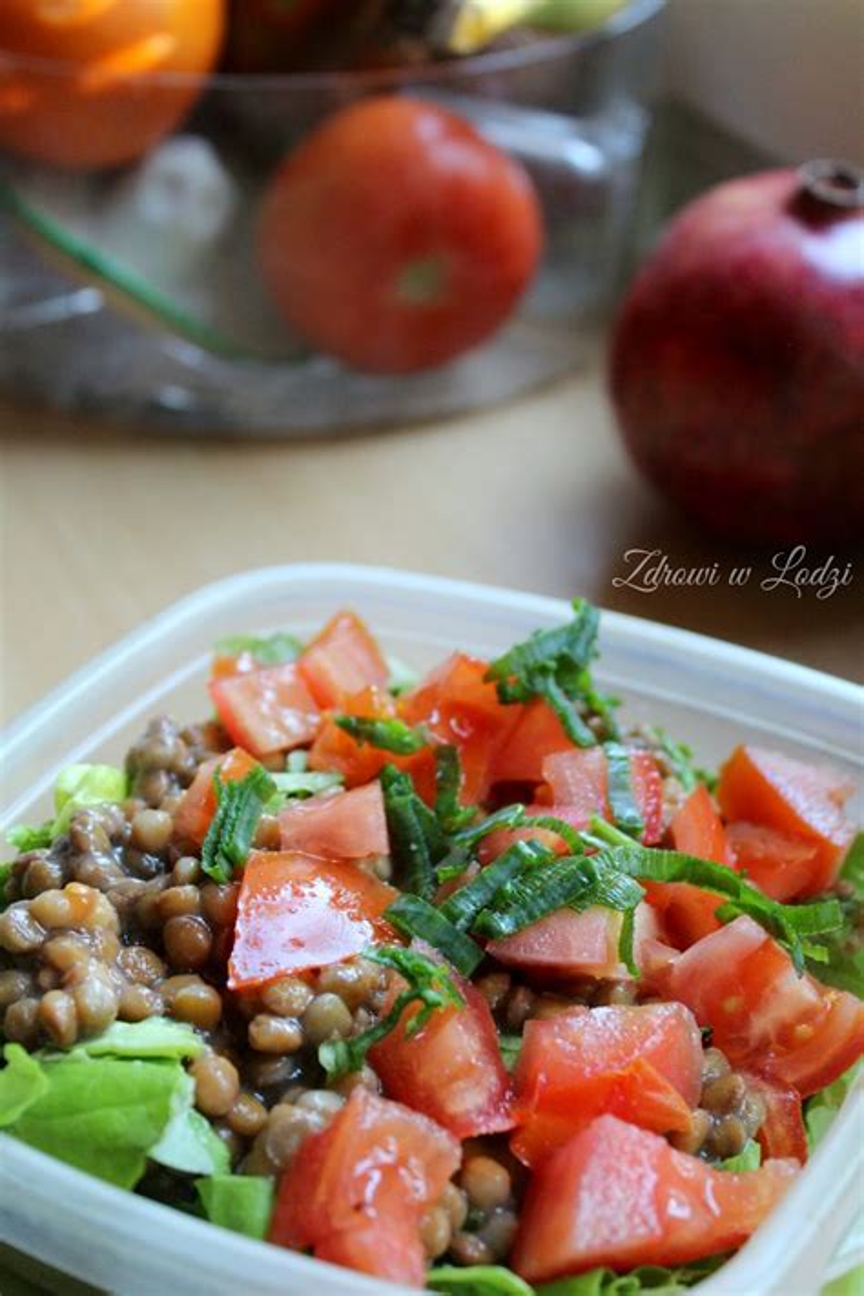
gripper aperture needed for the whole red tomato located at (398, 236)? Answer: Measured across, the whole red tomato located at (398, 236) comes to 6 cm.
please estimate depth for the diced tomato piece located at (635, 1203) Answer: The camera sees the diced tomato piece located at (635, 1203) at a depth of 36 cm.
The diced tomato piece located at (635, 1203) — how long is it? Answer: The length of the diced tomato piece located at (635, 1203) is about 4 cm.
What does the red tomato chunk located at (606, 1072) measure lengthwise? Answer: In real life, the red tomato chunk located at (606, 1072) is about 3 cm long.
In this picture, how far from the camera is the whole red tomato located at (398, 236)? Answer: Measured from the camera, the whole red tomato located at (398, 236) is 60 cm away.
